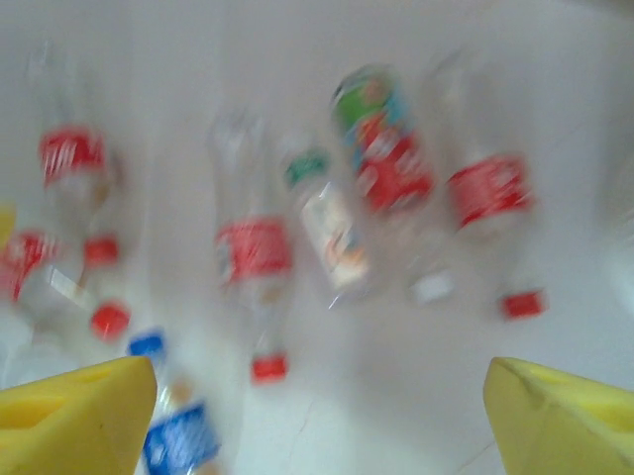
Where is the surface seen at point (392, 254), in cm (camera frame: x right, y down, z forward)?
(7.2, 1.6, 36.3)

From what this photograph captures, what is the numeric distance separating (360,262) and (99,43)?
424 millimetres

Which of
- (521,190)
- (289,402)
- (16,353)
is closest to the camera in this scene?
(521,190)

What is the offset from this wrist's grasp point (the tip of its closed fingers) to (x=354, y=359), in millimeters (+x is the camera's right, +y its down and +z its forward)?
(33, 75, 251)

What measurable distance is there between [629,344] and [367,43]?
0.379 metres

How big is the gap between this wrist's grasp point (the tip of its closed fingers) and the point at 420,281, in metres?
0.238

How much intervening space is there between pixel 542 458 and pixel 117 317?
13.70 inches

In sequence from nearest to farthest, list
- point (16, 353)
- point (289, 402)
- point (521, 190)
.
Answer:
point (521, 190) < point (289, 402) < point (16, 353)

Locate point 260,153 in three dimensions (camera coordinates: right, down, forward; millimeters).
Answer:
(-54, -82, 379)

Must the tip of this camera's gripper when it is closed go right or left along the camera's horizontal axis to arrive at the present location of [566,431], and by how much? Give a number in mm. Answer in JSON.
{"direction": "right", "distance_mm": 41}

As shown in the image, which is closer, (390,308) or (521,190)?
(521,190)

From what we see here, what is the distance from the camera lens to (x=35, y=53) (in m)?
0.476

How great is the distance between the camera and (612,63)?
0.382m

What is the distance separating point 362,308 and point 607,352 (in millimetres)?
207

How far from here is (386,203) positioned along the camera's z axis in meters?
0.326

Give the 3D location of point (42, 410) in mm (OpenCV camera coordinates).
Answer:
(-51, 32, 72)

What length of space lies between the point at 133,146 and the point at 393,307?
1.067 ft

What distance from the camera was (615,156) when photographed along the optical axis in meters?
0.360

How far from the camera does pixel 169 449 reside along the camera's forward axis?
29.1 centimetres

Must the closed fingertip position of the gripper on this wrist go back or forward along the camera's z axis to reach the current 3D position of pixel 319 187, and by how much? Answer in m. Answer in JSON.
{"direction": "forward", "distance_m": 0.238}

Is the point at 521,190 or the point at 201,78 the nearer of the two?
the point at 521,190

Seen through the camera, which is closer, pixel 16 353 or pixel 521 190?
pixel 521 190

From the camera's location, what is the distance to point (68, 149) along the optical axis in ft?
1.195

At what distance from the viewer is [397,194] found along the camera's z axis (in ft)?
1.052

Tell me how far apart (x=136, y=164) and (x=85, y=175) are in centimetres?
6.5

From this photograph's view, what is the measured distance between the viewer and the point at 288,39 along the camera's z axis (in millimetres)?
435

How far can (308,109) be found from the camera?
0.411 metres
